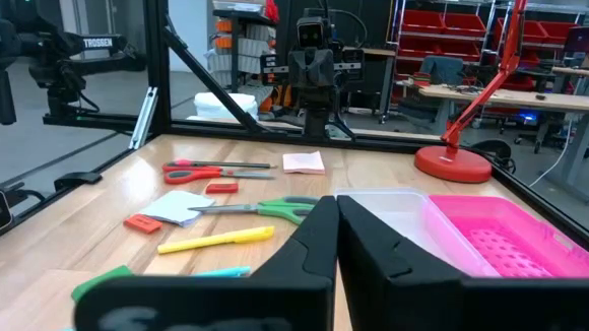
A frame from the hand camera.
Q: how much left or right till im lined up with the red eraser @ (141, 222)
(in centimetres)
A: 21.1 left
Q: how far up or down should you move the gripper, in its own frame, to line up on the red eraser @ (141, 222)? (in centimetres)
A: 17.1 down
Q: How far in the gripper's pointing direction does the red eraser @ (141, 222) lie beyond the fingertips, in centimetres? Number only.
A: 25.4
